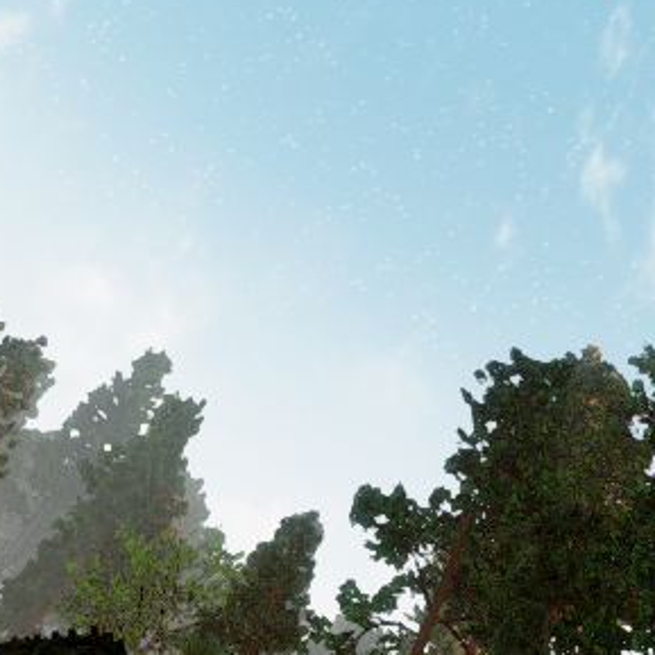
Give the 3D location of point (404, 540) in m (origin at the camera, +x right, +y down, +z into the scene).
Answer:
(4.96, 13.58, 44.35)

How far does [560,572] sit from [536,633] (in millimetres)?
3273

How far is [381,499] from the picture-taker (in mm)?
43245

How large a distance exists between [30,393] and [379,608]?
54.1 m

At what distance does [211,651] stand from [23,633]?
39037mm

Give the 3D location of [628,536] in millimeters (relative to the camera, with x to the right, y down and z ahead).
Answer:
(15303, 10708, 35147)

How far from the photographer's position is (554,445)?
45.6 m

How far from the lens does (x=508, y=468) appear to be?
43560 mm

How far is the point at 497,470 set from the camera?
46.8m

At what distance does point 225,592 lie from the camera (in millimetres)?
63658

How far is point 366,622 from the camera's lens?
40117mm

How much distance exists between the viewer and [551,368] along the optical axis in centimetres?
4757

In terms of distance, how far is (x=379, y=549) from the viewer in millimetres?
42937

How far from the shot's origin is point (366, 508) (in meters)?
42.6

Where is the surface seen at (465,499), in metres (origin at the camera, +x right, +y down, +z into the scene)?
(9.26, 11.63, 46.70)
